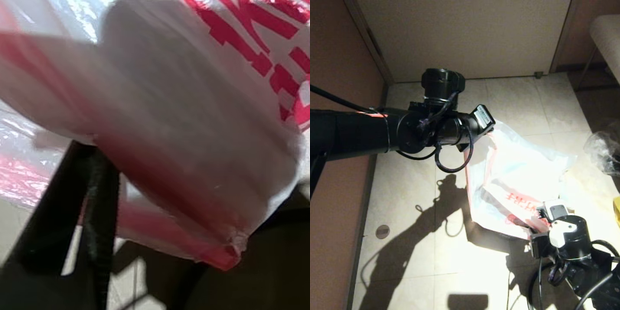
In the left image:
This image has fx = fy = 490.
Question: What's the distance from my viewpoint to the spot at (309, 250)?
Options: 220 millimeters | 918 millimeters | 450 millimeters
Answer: 450 millimeters

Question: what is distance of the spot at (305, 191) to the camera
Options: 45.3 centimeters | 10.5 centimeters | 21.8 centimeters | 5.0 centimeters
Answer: 45.3 centimeters

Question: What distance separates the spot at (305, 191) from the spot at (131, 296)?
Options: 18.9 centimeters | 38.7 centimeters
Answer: 18.9 centimeters

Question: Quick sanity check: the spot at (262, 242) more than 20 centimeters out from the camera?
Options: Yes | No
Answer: Yes

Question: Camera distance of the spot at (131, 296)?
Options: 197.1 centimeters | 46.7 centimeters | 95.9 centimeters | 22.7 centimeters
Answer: 46.7 centimeters

